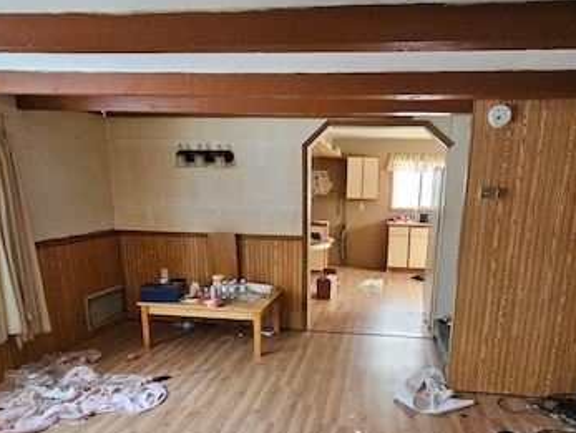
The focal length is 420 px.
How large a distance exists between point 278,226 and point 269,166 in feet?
2.10

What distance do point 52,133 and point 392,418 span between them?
3.92 meters

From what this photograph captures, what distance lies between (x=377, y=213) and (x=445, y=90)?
18.4 ft

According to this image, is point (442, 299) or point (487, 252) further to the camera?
point (442, 299)

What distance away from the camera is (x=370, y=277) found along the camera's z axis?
7270 millimetres

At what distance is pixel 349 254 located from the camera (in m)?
8.26

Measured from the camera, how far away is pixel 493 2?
1.56m

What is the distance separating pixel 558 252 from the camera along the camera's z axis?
284cm

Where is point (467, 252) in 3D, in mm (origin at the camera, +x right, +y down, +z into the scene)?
(1358, 290, 3002)

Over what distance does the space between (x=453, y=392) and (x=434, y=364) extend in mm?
644

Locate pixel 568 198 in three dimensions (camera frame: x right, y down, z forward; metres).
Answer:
(1.99, -0.12, 2.81)

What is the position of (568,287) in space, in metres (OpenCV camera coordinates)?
(2.07, 0.53, 2.83)

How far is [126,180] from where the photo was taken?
16.4 feet

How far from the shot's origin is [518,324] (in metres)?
2.93

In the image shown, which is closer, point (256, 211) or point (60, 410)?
point (60, 410)

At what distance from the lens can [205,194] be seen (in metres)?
4.83

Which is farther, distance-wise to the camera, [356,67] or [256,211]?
[256,211]

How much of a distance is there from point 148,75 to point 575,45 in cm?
245

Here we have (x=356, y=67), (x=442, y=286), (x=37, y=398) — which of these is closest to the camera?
(x=356, y=67)

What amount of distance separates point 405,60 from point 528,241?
1601 mm

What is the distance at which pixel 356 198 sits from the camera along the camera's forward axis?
8037mm

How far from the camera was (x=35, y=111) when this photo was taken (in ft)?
13.5

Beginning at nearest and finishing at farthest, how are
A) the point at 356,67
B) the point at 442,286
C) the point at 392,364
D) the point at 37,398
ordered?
the point at 356,67, the point at 37,398, the point at 392,364, the point at 442,286
